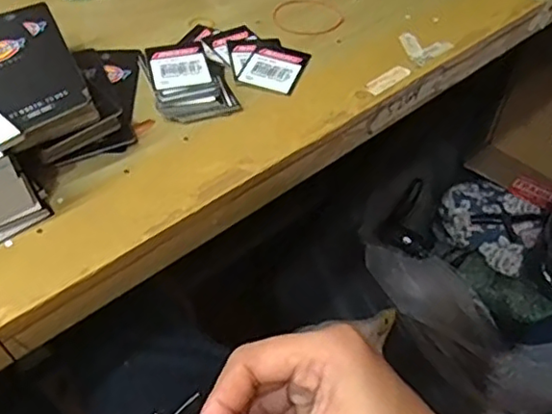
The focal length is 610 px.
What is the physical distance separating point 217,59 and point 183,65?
0.037m

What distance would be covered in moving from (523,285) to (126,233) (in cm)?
71.2

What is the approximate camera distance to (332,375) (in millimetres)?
222

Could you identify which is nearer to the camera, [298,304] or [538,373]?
[538,373]

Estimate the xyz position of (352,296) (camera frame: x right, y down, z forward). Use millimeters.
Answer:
(129, 150, 1032)

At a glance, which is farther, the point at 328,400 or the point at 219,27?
the point at 219,27

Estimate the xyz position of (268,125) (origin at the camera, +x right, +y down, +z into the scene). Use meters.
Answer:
(-0.004, -0.050, 0.372)

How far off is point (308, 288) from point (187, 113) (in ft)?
2.658

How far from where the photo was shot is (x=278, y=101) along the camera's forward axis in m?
0.387

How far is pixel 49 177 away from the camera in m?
0.337

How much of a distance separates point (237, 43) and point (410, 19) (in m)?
0.133

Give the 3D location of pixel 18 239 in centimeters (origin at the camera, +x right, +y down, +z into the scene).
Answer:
(-13.1, 1.6, 30.7)

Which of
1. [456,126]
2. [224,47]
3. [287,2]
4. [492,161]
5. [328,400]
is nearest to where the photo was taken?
[328,400]

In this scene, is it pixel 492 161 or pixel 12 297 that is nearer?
pixel 12 297

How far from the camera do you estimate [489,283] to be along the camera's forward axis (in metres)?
0.874

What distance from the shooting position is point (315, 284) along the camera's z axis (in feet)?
3.733

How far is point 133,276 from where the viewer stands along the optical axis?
0.323 m

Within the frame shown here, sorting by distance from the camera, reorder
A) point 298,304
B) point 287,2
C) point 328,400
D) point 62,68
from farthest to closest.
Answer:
point 298,304
point 287,2
point 62,68
point 328,400

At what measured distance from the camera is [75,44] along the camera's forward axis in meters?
0.431

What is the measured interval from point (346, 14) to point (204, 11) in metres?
0.108

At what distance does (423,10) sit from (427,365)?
570 mm

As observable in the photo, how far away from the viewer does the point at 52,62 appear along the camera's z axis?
34.2 centimetres

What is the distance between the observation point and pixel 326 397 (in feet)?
0.730
